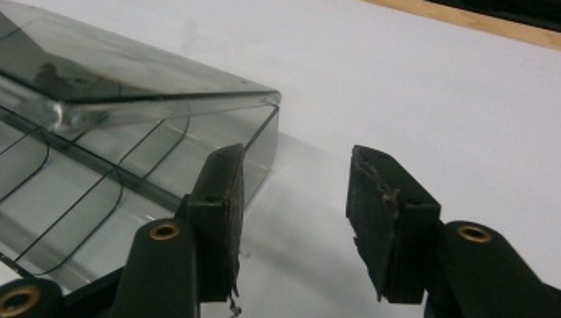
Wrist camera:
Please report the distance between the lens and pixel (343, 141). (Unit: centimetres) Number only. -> 22.9
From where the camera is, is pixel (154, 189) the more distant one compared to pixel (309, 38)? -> No
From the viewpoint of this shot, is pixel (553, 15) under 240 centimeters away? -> Yes
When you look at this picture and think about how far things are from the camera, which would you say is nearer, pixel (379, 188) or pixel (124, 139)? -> pixel (379, 188)
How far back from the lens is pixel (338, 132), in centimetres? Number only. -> 23.4
